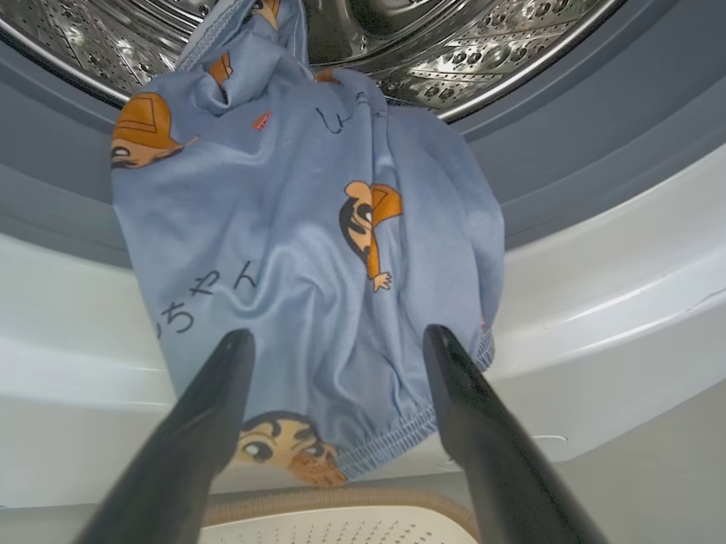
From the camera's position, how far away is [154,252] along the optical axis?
119mm

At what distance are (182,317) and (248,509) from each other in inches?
7.34

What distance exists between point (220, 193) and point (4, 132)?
0.211 ft

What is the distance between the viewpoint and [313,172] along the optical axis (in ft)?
0.441

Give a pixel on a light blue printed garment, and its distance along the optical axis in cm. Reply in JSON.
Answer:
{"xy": [307, 248], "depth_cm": 11.9}

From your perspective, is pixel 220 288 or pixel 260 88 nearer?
pixel 220 288

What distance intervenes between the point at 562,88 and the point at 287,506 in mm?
260

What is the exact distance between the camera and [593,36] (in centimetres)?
15.7

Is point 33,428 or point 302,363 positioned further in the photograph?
point 33,428

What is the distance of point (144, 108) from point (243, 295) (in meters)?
0.092

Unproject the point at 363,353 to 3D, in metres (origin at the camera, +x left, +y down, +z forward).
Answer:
(0.000, 0.023, 0.120)

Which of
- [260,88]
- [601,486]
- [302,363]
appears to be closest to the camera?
[302,363]

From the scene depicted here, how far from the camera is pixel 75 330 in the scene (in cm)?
15.9

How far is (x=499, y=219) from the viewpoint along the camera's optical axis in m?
0.139

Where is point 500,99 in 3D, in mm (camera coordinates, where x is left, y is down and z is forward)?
(-58, -73, 179)

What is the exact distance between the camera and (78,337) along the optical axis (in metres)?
0.163

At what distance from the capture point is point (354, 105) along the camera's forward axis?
156mm

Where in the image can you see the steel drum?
(405, 15)

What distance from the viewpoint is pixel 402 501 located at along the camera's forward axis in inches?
10.39
